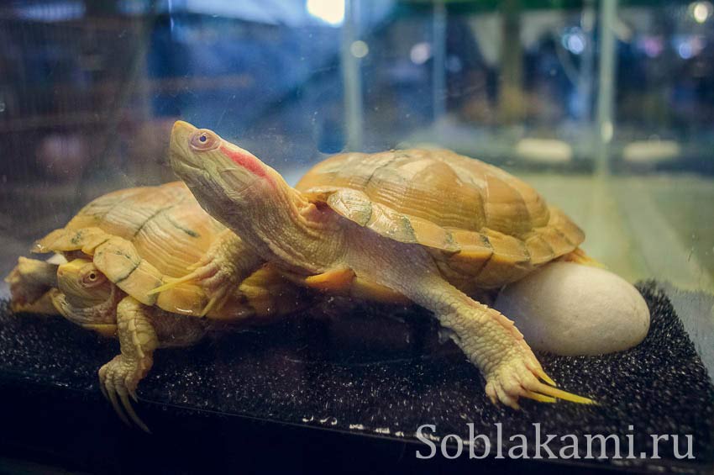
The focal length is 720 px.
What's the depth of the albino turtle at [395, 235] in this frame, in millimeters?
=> 359 millimeters
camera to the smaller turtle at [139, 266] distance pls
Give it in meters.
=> 0.377 meters
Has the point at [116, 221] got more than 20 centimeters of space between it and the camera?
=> Yep
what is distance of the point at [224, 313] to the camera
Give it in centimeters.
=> 38.6 centimeters
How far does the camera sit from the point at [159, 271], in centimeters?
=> 38.3 centimeters
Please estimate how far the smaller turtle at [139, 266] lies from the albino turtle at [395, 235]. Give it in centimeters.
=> 13.6 centimeters
